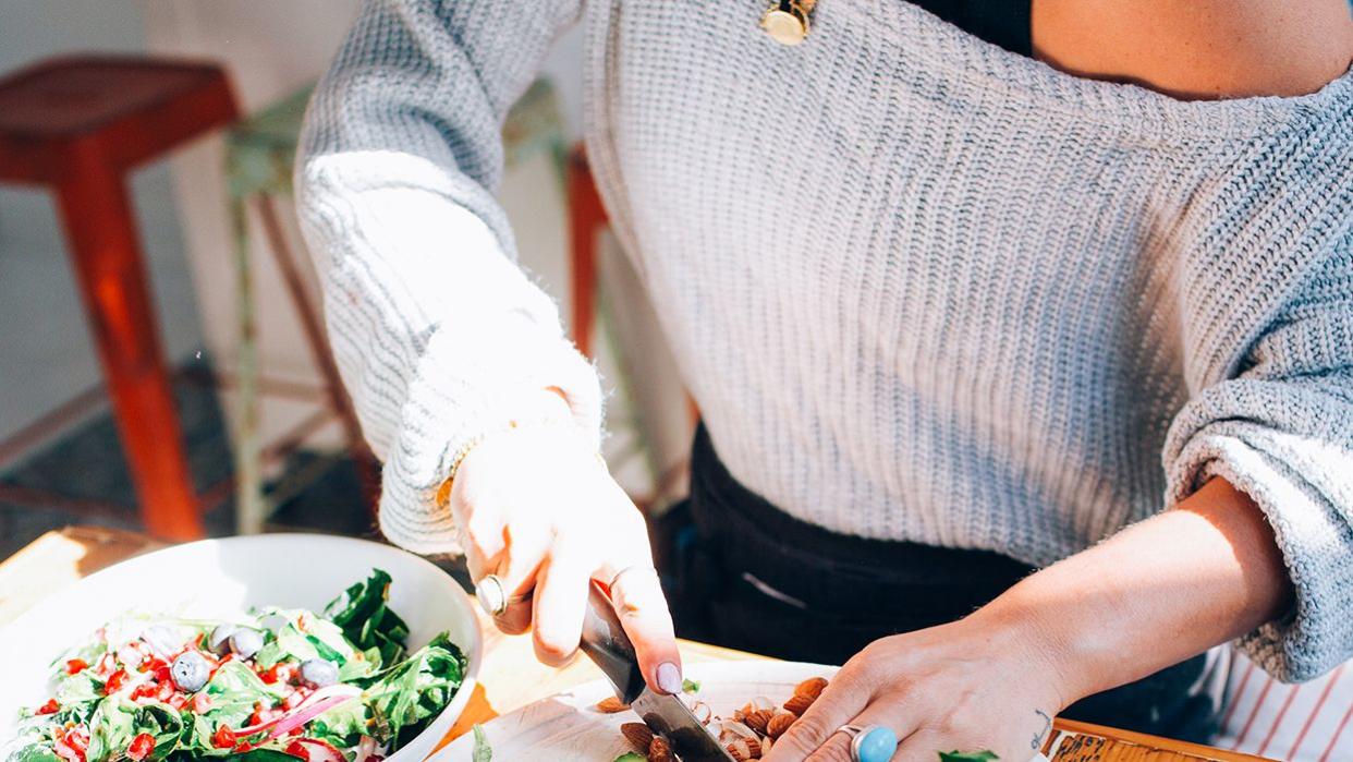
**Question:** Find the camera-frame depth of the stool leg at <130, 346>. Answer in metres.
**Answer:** 2.164 metres

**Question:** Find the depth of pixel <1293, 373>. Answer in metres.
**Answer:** 1.048 metres

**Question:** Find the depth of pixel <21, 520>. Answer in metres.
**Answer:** 2.716 metres

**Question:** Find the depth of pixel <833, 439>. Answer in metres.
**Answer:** 1.322 metres

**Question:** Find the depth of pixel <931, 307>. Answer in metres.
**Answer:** 1.225 metres

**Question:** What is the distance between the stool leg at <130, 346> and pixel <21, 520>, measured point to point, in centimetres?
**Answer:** 68.0 centimetres

